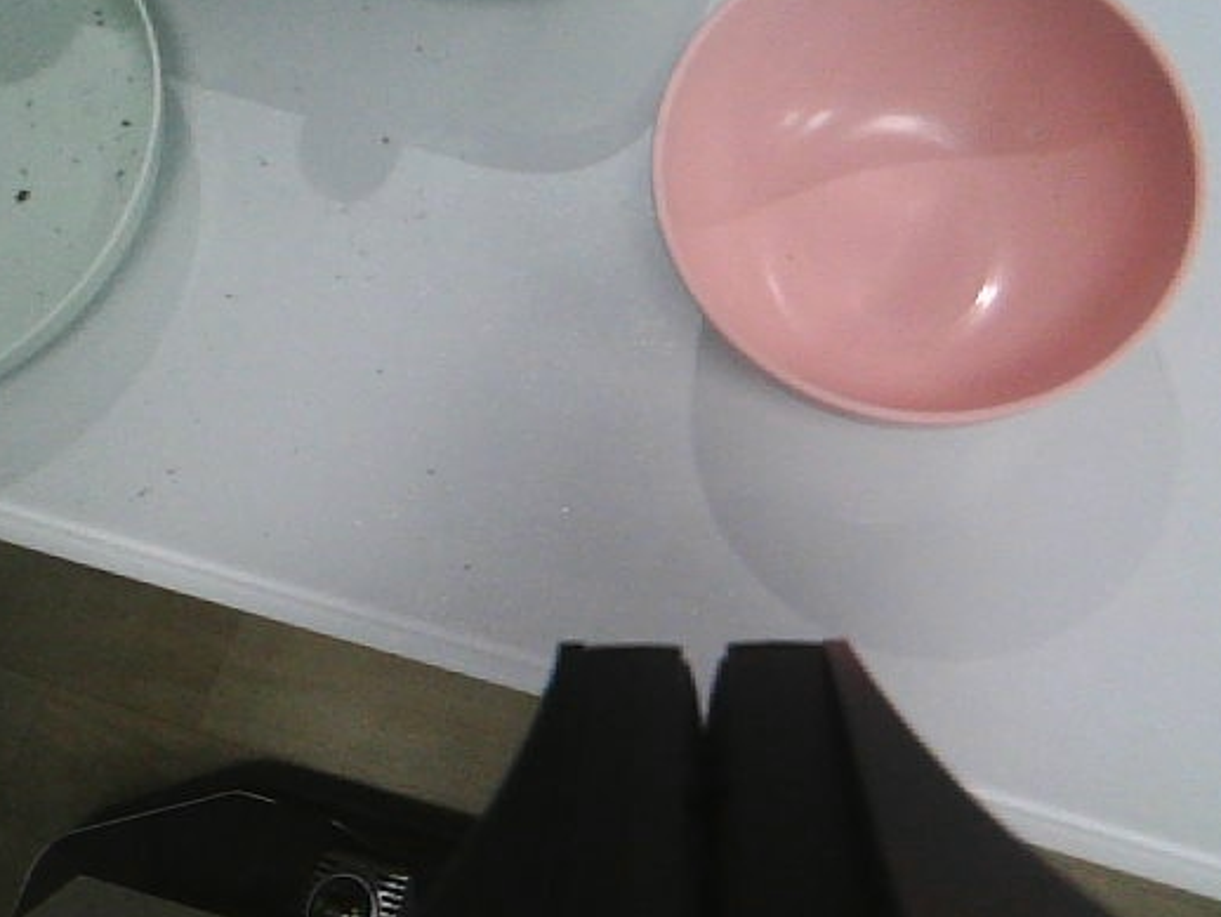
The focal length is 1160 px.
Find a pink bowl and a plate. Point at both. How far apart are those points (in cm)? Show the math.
Pink bowl: pixel (929, 152), depth ≈ 34.5 cm
Plate: pixel (48, 62), depth ≈ 36.2 cm
Difference across the image ≈ 27.1 cm
Depth difference = 36.2 − 34.5 = 1.7 cm
Distance = √(difference across the image² + depth difference²) = √(27.1² + 1.7²) = 27.2 cm
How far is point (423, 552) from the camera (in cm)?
32.3
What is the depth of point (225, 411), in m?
0.335
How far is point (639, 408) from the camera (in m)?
0.334
